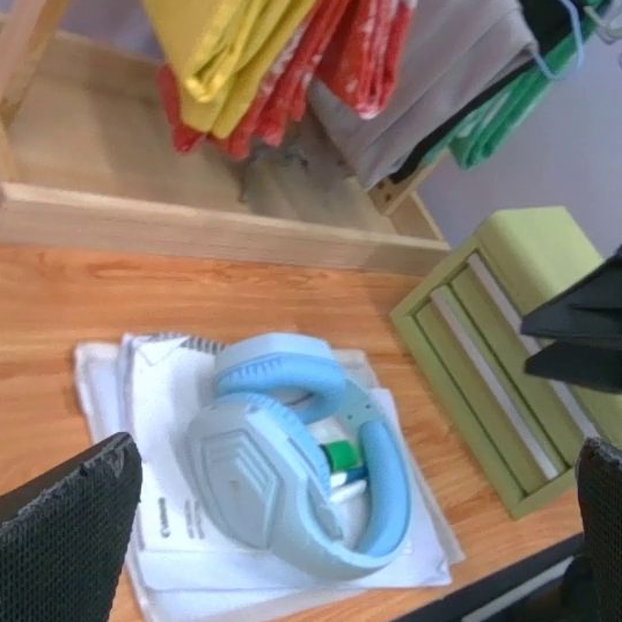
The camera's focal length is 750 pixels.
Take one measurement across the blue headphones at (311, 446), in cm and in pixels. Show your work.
Physical size ≈ 15.1 cm
Edges: (263, 548), (345, 377)
Size in the image = √((345 - 263)² + (548 - 377)²) = 190 px
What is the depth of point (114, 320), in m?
0.630
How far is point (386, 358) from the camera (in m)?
0.842
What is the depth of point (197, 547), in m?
0.543
